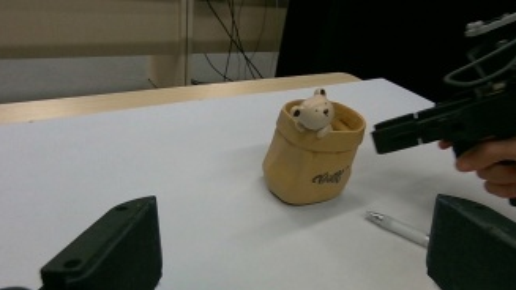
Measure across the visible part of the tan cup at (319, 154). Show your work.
Real size ≈ 7.2 cm
Edges: (274, 140), (350, 165)
Size in the image = √((350 − 274)² + (165 − 140)²) = 80 px
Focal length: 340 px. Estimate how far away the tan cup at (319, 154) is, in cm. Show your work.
Depth = focal length × real size ÷ size in the image = 340 × 7.2 ÷ 80 = 30.6 cm
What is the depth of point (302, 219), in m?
0.304
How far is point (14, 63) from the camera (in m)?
2.023
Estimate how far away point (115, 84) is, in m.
2.034
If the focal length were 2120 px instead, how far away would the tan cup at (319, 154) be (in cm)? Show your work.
Depth = focal length × real size ÷ size in the image = 2120 × 7.2 ÷ 80 = 190.8 cm
